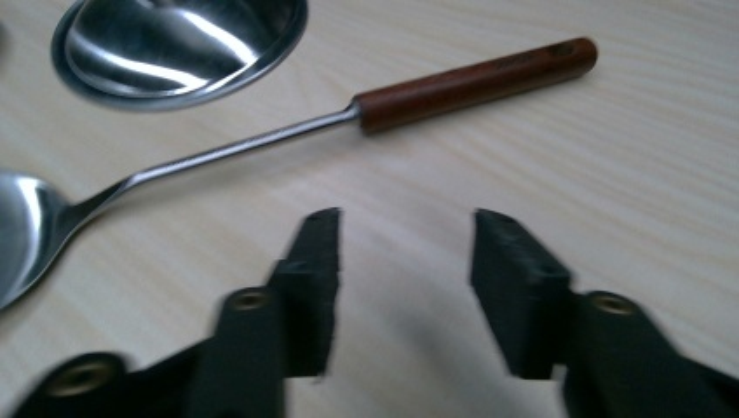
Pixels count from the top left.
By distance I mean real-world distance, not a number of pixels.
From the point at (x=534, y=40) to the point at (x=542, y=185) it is 9.6cm.
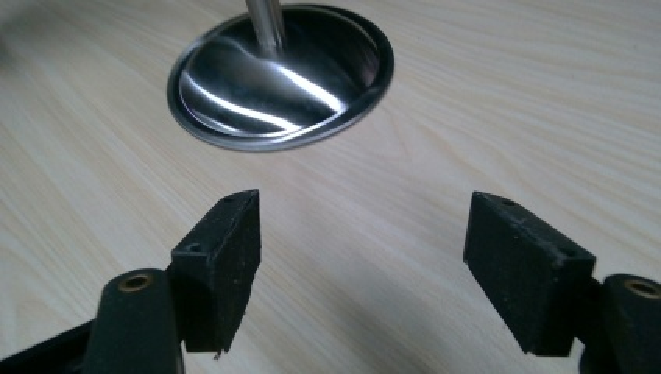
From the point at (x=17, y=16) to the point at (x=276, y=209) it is 31.8cm.
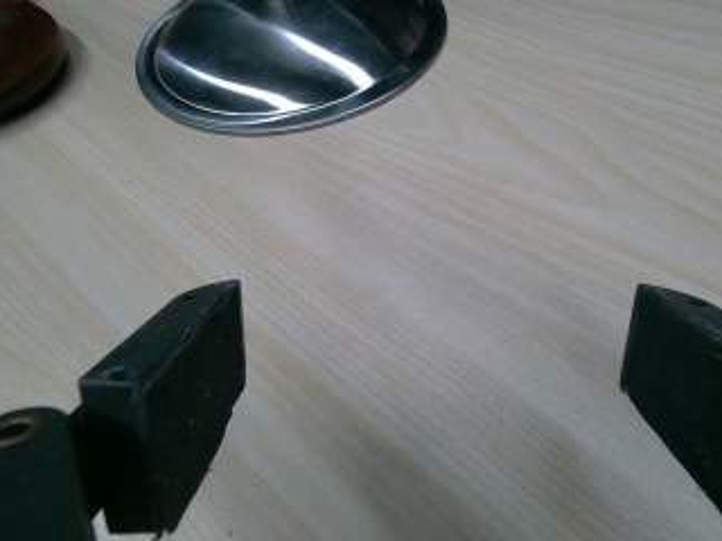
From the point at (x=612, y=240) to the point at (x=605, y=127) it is 5.3cm.
